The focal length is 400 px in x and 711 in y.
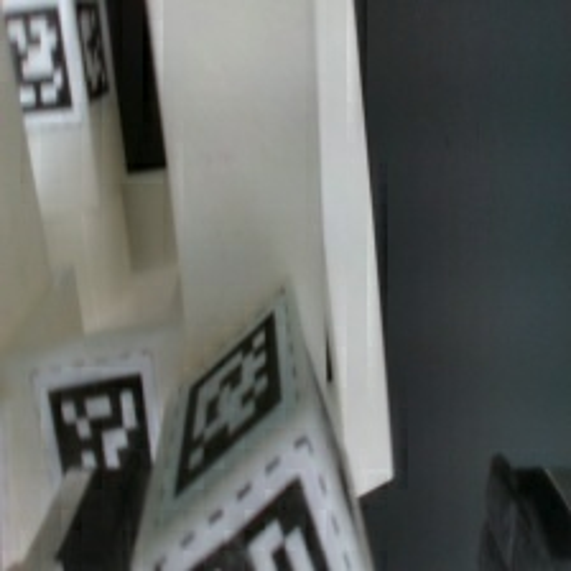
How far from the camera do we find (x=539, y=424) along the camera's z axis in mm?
221

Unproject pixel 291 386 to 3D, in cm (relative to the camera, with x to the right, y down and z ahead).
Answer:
(0.0, 0.9, 6.3)

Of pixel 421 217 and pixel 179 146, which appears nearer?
pixel 179 146

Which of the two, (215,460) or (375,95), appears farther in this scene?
(375,95)

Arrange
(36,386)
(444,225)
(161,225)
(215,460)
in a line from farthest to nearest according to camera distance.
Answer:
(444,225), (161,225), (36,386), (215,460)

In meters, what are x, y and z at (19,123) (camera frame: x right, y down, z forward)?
(-0.065, -0.021, 0.097)

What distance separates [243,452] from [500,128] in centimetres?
17.4

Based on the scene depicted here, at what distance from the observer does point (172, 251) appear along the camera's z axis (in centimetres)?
17.4

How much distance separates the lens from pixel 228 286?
0.09 meters

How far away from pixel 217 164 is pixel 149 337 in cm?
2.6

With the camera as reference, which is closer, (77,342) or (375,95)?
(77,342)

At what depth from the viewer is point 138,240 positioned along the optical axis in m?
0.17

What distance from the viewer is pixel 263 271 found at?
0.277ft

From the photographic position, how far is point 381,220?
190 millimetres

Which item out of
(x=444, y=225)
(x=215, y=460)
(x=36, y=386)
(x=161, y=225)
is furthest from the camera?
(x=444, y=225)

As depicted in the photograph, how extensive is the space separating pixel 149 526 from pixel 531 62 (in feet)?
0.64

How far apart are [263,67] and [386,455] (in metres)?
0.13

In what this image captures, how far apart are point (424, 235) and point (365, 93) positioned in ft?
0.16

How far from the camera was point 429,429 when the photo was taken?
21.4cm

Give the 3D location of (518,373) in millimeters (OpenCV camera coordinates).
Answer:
(121, 27, 214)

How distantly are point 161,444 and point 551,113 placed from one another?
0.20 meters

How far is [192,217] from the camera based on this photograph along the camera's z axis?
0.08 meters

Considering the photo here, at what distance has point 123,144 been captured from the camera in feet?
0.55
